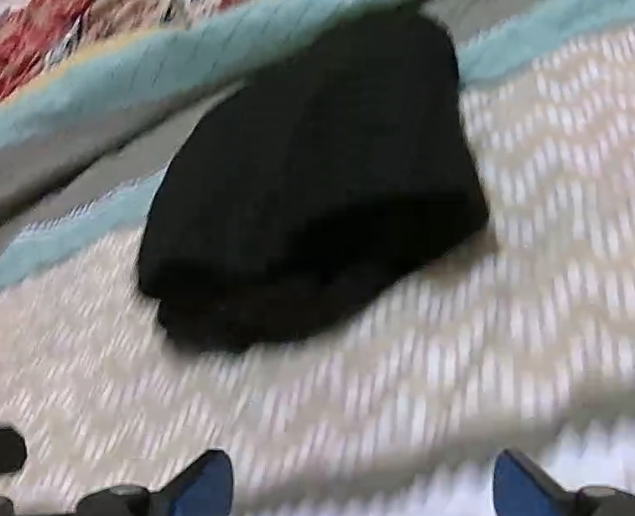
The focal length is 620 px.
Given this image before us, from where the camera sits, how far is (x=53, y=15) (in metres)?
0.834

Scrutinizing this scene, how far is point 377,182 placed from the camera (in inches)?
8.85

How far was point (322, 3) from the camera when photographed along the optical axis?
51.1 centimetres

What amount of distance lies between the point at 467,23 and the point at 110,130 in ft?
1.159

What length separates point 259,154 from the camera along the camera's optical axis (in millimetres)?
280

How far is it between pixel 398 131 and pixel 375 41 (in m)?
0.086

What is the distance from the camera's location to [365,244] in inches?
9.45

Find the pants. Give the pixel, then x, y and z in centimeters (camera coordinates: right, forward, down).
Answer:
(313, 179), at (-0.2, 24.5, -3.1)

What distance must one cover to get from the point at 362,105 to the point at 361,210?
2.21 inches

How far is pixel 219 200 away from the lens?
0.277 meters

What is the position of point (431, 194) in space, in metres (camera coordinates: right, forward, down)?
(0.039, 0.214, -0.022)

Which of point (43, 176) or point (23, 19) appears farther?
point (23, 19)

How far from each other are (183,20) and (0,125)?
278 mm

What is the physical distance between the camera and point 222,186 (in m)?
0.282

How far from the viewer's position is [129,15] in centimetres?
64.4

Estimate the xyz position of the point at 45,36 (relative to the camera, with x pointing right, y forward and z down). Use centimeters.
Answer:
(-40.6, 82.8, -33.5)
